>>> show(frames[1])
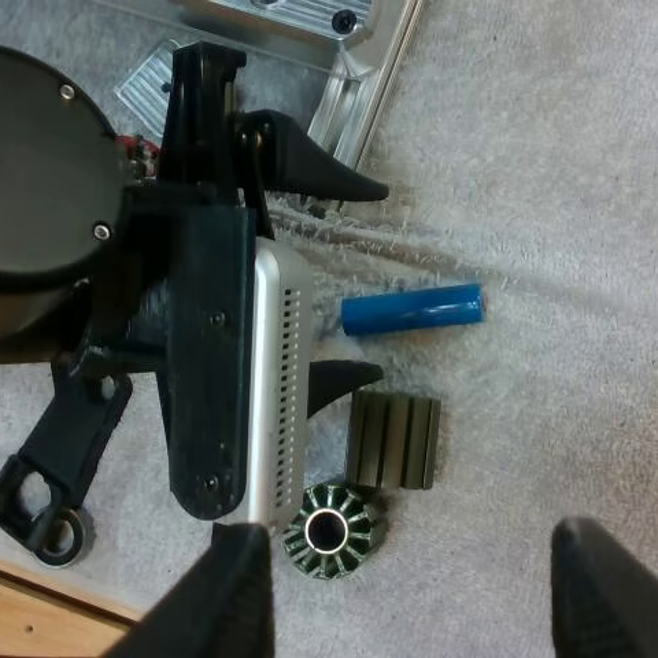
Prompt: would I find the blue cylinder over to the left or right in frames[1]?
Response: right

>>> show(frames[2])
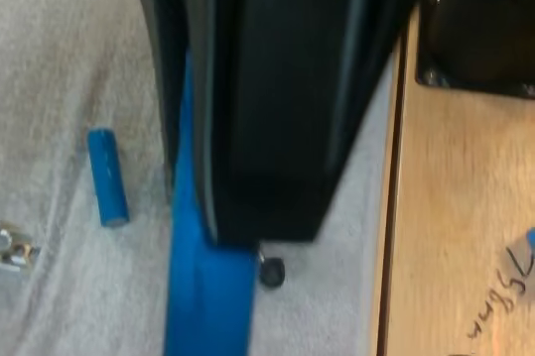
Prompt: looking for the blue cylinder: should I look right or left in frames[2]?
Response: left

